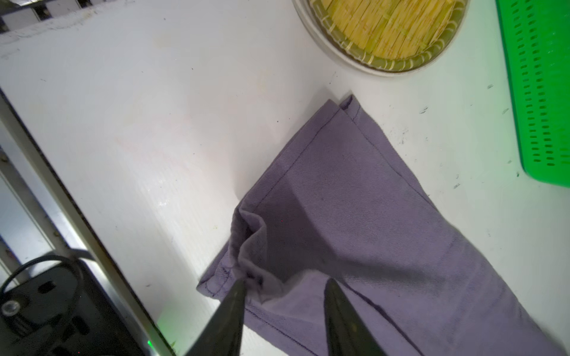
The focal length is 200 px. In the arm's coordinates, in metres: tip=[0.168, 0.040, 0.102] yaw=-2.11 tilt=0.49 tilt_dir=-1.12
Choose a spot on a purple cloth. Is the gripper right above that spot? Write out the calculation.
Purple cloth: at (354, 216)
Going straight down, the gripper lands at: (256, 229)
Gap right in the picture ~ 0.103 m
Gap up in the picture ~ 0.002 m
Picture right, in the arm's axes = (cos(yaw), sin(yaw)) = (cos(-2.11), sin(-2.11)) = (-0.513, -0.858)
Picture up, in the arm's axes = (-sin(yaw), cos(yaw)) = (0.858, -0.513)
Move = gap right * picture right + gap up * picture up = 0.103 * (-0.513, -0.858) + 0.002 * (0.858, -0.513) = (-0.051, -0.089) m
Target = tip + move = (0.168, 0.040) + (-0.051, -0.089) = (0.117, -0.049) m
Distance to move = sqrt((-0.051)**2 + (-0.089)**2) = 0.103 m
Lined up (within 0.02 m)? 0.103 >= 0.02, so no
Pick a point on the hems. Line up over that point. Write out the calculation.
Hems: at (308, 145)
Going straight down, the gripper lands at: (256, 229)
Gap right in the picture ~ 0.052 m
Gap up in the picture ~ 0.072 m
Picture right, in the arm's axes = (cos(yaw), sin(yaw)) = (cos(-2.11), sin(-2.11)) = (-0.513, -0.858)
Picture up, in the arm's axes = (-sin(yaw), cos(yaw)) = (0.858, -0.513)
Move = gap right * picture right + gap up * picture up = 0.052 * (-0.513, -0.858) + 0.072 * (0.858, -0.513) = (0.035, -0.082) m
Target = tip + move = (0.168, 0.040) + (0.035, -0.082) = (0.203, -0.042) m
Distance to move = sqrt(0.035**2 + (-0.082)**2) = 0.089 m
Lined up to begin with (within 0.02 m)? 0.089 >= 0.02, so no
